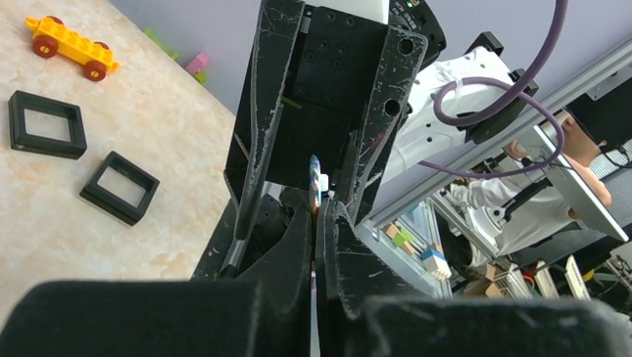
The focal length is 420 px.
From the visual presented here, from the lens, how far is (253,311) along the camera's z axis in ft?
0.109

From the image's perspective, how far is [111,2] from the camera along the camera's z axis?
785 mm

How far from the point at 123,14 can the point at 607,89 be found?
976 millimetres

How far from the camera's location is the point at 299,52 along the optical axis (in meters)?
0.224

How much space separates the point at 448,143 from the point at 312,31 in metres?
0.366

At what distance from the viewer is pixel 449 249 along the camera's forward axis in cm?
148.7

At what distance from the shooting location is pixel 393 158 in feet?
1.785

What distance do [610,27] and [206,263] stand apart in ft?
2.571

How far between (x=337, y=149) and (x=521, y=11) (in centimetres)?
66.0

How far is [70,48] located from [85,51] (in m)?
0.019

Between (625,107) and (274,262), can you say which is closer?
(274,262)

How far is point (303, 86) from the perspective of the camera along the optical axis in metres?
0.228

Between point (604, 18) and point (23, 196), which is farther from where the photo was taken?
point (604, 18)

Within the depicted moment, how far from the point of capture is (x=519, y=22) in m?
0.732

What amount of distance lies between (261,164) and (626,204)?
17.676 feet

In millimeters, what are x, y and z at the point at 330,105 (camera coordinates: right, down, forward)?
(8, -40, 230)

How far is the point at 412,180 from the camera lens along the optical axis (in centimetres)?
92.8

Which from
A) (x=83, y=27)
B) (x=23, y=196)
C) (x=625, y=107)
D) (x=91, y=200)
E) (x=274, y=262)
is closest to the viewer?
(x=274, y=262)

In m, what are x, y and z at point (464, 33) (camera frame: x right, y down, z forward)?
(0.271, -0.264, 0.752)

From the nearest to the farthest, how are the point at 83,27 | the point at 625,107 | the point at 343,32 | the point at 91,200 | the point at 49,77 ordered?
the point at 343,32, the point at 91,200, the point at 49,77, the point at 83,27, the point at 625,107

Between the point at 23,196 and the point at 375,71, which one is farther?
the point at 23,196

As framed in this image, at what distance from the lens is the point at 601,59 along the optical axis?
0.741 meters

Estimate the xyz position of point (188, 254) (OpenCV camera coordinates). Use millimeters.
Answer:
(-159, 95, 537)
